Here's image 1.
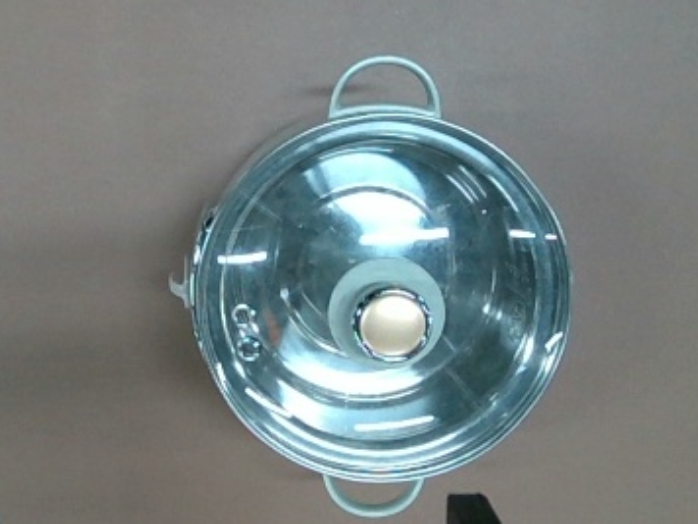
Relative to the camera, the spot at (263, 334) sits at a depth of 52.3 cm.
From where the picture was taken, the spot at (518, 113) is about 61.1 cm away.
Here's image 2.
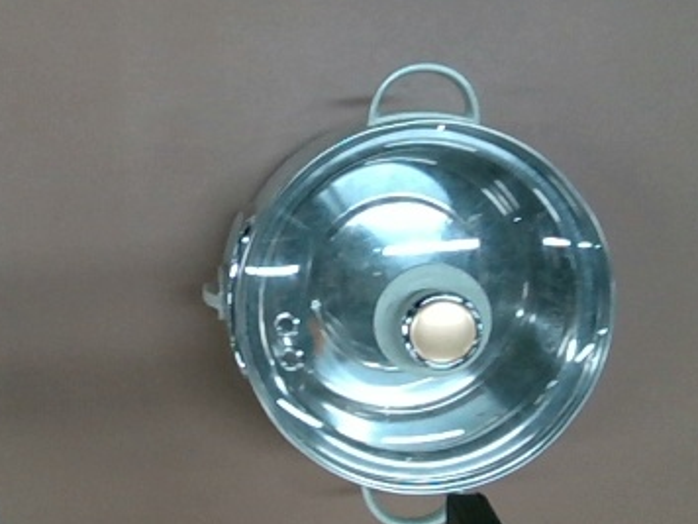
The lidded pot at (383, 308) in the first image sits 44.3 cm from the camera.
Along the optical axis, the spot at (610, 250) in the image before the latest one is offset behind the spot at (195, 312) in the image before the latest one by 13.3 cm.
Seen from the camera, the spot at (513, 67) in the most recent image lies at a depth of 60.8 cm.
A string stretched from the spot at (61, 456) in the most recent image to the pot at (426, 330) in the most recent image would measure 34.9 cm.
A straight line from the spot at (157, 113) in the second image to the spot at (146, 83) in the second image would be 2.5 cm long.
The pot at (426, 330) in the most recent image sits 44.3 cm from the camera.
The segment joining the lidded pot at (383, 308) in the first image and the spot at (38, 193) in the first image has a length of 31.9 cm.
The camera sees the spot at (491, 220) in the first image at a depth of 54.3 cm.
